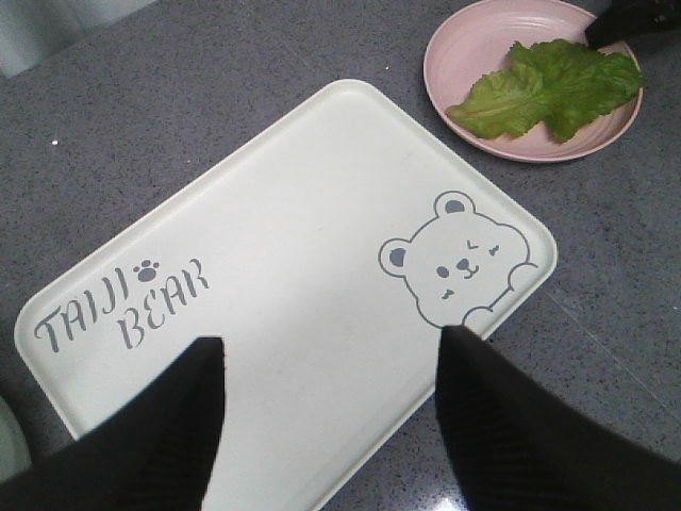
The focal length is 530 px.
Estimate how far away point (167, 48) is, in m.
0.541
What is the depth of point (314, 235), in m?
0.442
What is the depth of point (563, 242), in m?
0.440
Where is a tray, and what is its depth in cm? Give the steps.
Location: (325, 250)
Edge pixels: (172, 197), (401, 422)
Size in pixels = √((401 − 172)² + (422 − 197)²) = 321 px
True size ≈ 25.9 cm
Depth = focal length × true size / size in pixels = 530 × 25.9 / 321 = 42.8 cm
